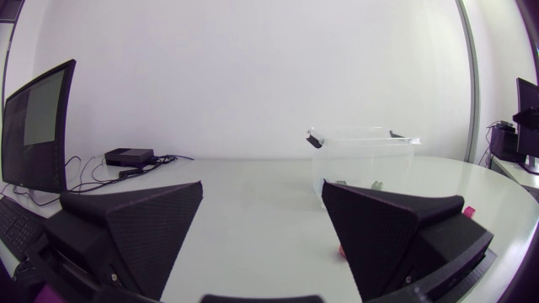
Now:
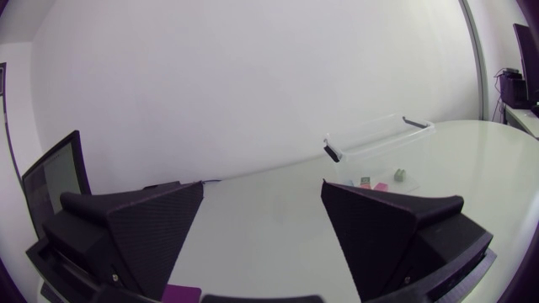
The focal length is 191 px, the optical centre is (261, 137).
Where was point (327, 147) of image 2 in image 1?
[310, 137]
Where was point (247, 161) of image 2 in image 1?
[226, 145]
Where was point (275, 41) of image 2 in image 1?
[284, 39]
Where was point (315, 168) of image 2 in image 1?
[291, 168]
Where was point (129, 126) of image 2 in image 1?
[122, 84]
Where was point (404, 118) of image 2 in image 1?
[391, 132]
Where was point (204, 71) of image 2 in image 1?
[209, 49]
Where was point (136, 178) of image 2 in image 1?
[114, 137]
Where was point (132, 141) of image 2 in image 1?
[121, 99]
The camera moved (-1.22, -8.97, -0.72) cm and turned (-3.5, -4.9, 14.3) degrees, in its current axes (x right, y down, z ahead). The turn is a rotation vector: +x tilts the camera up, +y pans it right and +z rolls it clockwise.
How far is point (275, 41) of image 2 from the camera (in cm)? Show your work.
In image 1: (284, 39)
Lens distortion: too large to triangulate
Estimated depth ≈ 69.5 cm
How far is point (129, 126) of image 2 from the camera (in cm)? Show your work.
In image 1: (122, 84)
Lens distortion: too large to triangulate
Estimated depth ≈ 82.4 cm
